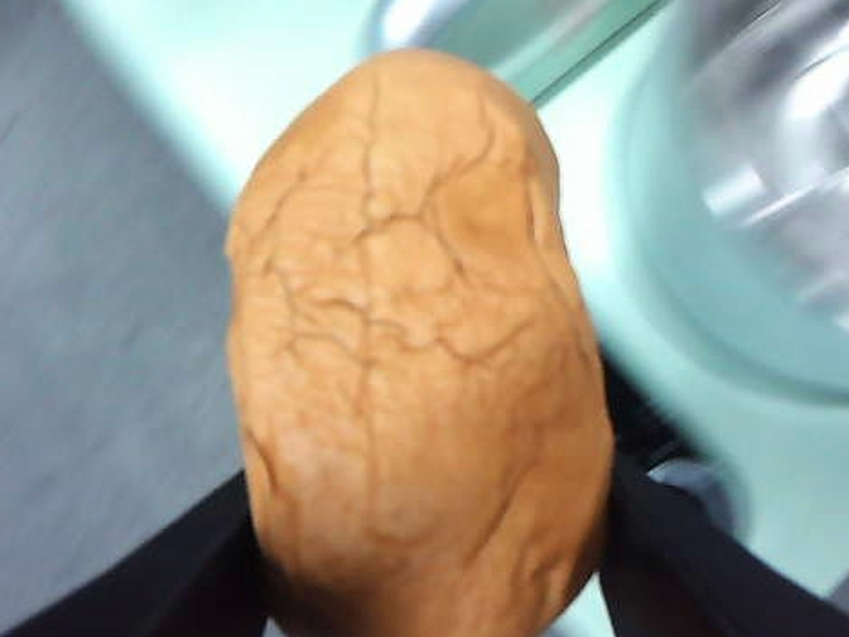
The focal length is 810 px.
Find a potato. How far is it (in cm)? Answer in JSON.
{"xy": [412, 345], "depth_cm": 9.5}
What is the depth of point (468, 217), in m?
0.104
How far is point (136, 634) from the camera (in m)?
0.075
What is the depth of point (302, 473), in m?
0.090
